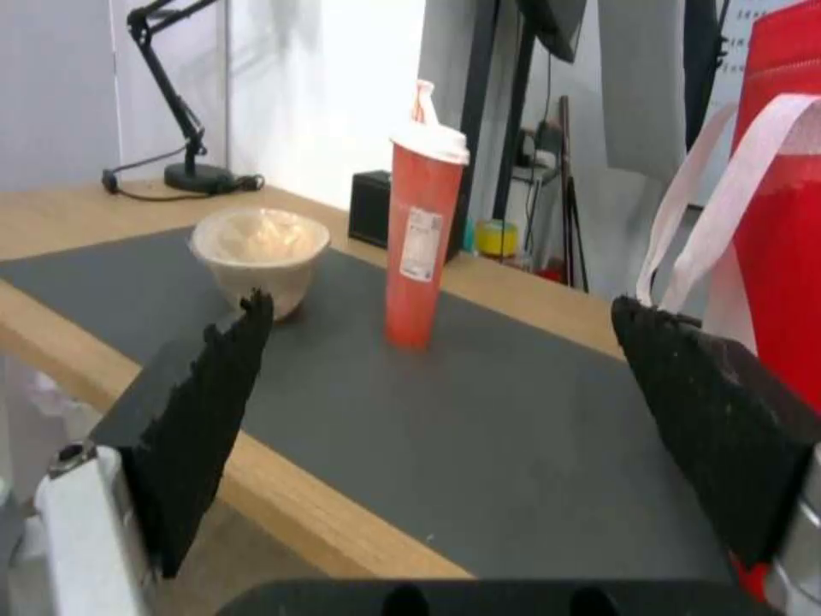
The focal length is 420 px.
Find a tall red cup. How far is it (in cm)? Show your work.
Position in the image: (431, 155)
Edges: (388, 233), (449, 236)
Span in the image = sqrt((449 - 388)^2 + (236 - 233)^2) = 61 px
True span: about 6.8 cm
Distance from the camera = focal length * true span / span in the image = 420 * 6.8 / 61 = 46.8 cm
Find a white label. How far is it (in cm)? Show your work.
Position in the image: (420, 249)
Edges: (404, 242), (438, 247)
Span in the image = sqrt((438 - 404)^2 + (247 - 242)^2) = 34 px
True span: about 3.7 cm
Distance from the camera = focal length * true span / span in the image = 420 * 3.7 / 34 = 45.7 cm
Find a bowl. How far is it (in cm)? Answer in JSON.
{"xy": [266, 249], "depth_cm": 60.1}
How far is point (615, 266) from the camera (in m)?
2.653
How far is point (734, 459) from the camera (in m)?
0.088
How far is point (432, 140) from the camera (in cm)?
43.0
